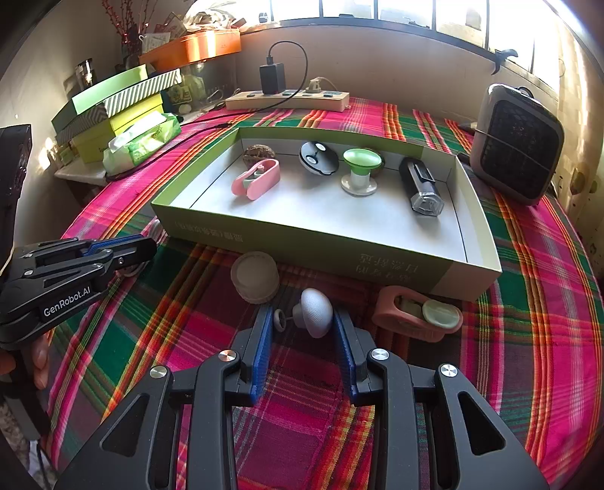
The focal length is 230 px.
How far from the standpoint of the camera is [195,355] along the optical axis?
4.53 inches

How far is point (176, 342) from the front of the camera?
0.120m

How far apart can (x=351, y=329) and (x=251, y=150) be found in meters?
0.185

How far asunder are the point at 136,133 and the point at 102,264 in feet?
0.979

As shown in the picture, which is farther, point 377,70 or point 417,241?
point 377,70

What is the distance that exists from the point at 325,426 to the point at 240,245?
0.119 metres

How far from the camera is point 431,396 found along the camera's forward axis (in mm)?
60

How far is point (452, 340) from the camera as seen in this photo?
0.362 feet

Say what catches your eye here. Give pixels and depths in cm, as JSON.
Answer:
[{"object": "round off-white lid", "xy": [255, 277], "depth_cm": 12.7}, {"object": "white floor", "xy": [289, 204], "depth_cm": 18.9}, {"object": "pale green disc", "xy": [442, 315], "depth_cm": 10.0}, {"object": "short stem", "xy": [298, 315], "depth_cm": 11.3}]

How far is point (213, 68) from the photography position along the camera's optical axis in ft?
1.399

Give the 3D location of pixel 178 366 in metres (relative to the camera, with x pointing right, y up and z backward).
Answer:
(-0.071, -0.066, -0.110)

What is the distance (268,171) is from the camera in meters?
0.192

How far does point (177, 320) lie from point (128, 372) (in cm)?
5.4

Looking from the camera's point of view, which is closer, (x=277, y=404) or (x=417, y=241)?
(x=277, y=404)

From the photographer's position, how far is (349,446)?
82mm

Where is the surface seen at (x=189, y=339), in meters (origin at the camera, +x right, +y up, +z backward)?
(-0.066, -0.052, -0.121)

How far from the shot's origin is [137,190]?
23.6 cm

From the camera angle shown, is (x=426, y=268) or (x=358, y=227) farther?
(x=358, y=227)
